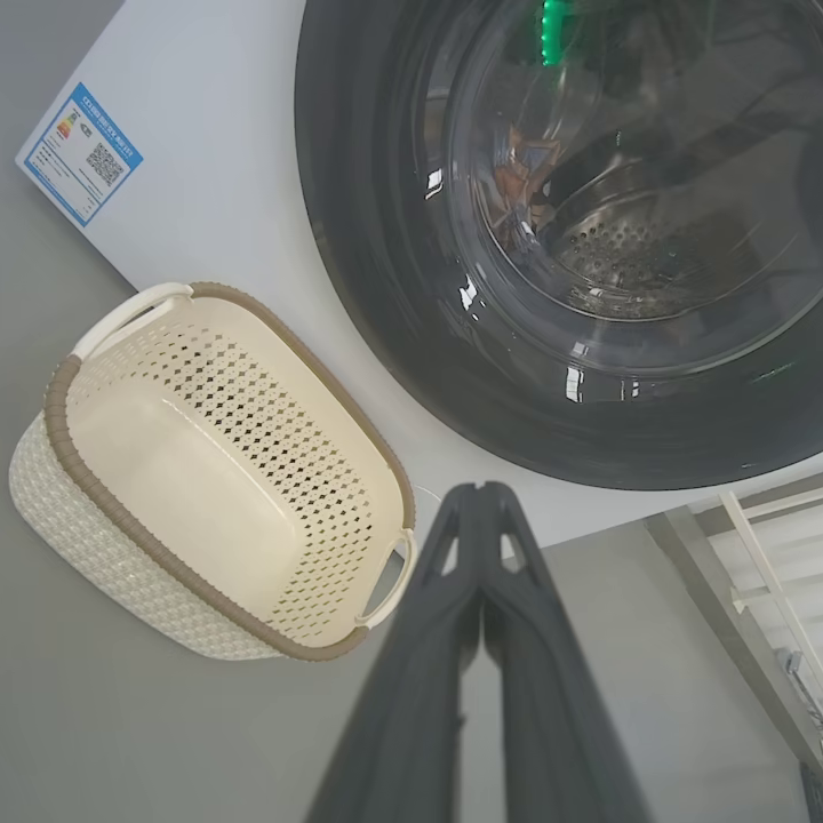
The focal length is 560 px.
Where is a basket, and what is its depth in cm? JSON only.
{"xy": [208, 484], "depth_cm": 52.4}
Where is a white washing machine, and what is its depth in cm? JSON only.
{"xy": [336, 146], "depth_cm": 37.4}
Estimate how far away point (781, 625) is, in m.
1.76
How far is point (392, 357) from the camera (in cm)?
45.5
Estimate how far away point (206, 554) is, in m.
0.49
